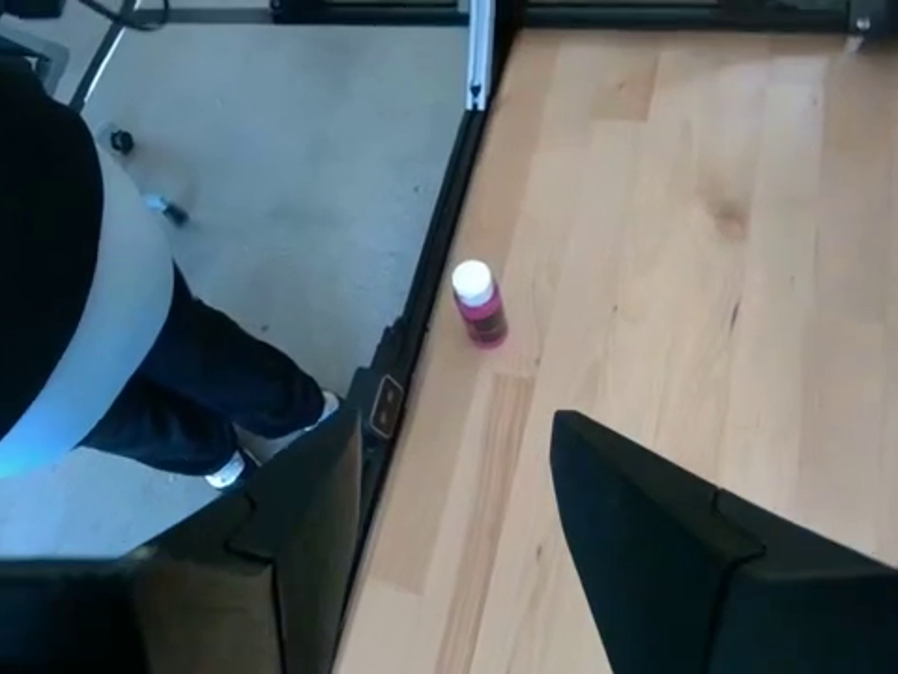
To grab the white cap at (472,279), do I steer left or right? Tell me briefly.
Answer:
My answer: right.
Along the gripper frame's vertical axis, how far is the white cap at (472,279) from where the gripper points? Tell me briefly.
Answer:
Move 0.06 metres down.
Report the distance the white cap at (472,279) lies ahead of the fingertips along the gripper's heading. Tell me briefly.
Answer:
Approximately 0.31 metres.
